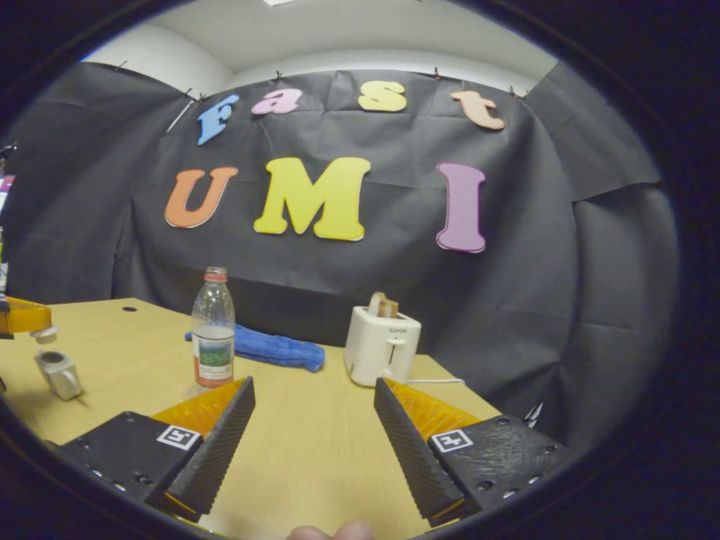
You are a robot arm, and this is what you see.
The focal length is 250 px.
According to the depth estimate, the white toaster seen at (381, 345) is 41.6cm from the camera.
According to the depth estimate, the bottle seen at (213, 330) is 24.6cm from the camera.
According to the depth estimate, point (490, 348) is 57.5cm from the camera.
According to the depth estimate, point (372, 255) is 63.6cm from the camera.
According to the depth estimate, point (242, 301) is 64.8cm from the camera.
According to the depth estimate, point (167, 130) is 81.4cm from the camera.
